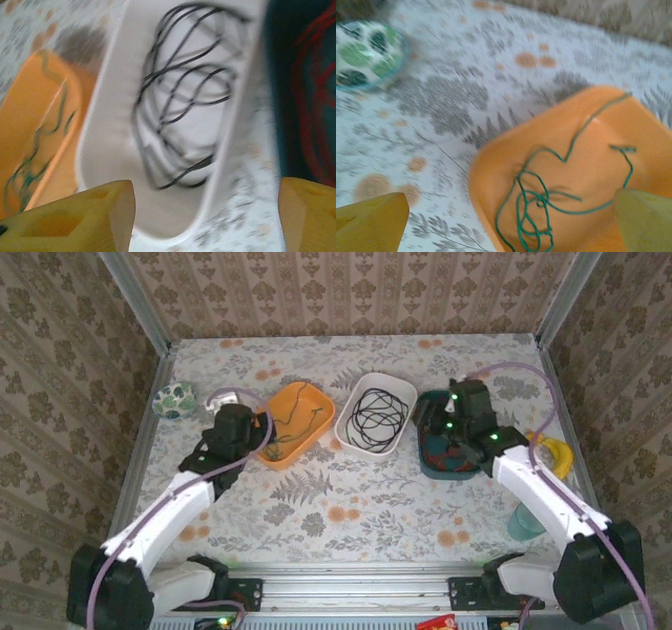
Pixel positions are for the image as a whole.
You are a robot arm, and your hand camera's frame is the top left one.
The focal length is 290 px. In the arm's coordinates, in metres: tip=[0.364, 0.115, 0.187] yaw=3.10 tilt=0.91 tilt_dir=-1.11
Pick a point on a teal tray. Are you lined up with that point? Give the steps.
Teal tray: pixel (289, 129)
Where the gripper would land if lowered straight down: (315, 184)
Error right in the picture ≈ -0.004 m
Error up in the picture ≈ 0.039 m
Picture right, in the arm's axes = (cos(yaw), sin(yaw)) = (cos(3.10), sin(3.10)) = (-0.999, 0.042)
Picture up, in the arm's axes = (-sin(yaw), cos(yaw)) = (-0.042, -0.999)
Move = error right × picture right + error up × picture up = -0.004 × (-0.999, 0.042) + 0.039 × (-0.042, -0.999) = (0.002, -0.039) m
Target = tip + move = (0.364, 0.115) + (0.002, -0.039) = (0.366, 0.076) m
Distance to move = √(0.002² + (-0.039)²) = 0.039 m
Lined up (within 0.02 m)? 0.039 ≥ 0.02, so no
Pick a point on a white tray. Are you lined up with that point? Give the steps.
White tray: pixel (113, 107)
Where the gripper would land if lowered straight down: (315, 184)
Error right in the picture ≈ -0.186 m
Error up in the picture ≈ 0.081 m
Picture right, in the arm's axes = (cos(yaw), sin(yaw)) = (cos(3.10), sin(3.10)) = (-0.999, 0.042)
Picture up, in the arm's axes = (-sin(yaw), cos(yaw)) = (-0.042, -0.999)
Move = error right × picture right + error up × picture up = -0.186 × (-0.999, 0.042) + 0.081 × (-0.042, -0.999) = (0.182, -0.089) m
Target = tip + move = (0.364, 0.115) + (0.182, -0.089) = (0.546, 0.026) m
Distance to move = √(0.182² + (-0.089)²) = 0.203 m
Lined up (within 0.02 m)? 0.203 ≥ 0.02, so no
